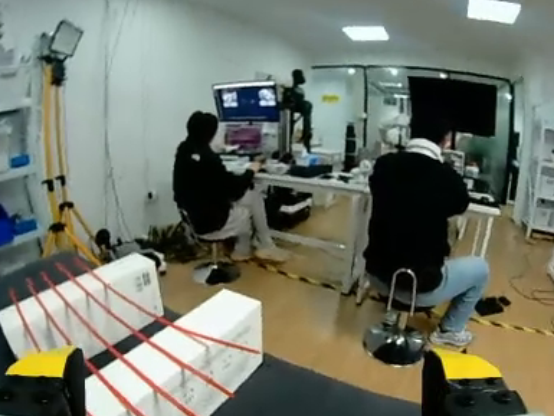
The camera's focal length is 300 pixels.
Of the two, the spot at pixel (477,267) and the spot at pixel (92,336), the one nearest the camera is the spot at pixel (92,336).
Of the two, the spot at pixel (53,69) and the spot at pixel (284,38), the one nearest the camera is the spot at pixel (53,69).
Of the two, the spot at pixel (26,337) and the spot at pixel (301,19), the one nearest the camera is the spot at pixel (26,337).
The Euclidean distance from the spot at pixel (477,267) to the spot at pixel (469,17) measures 3.23 m.
